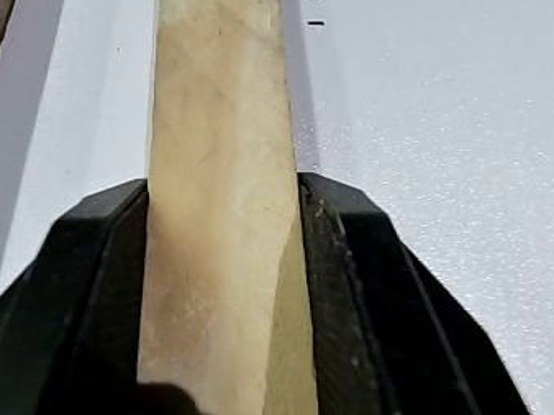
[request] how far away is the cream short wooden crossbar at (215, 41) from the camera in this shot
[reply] ~109 mm
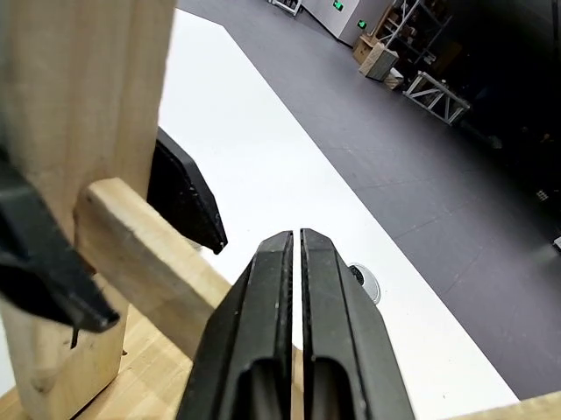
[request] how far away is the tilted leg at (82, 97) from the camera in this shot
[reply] ~52 mm
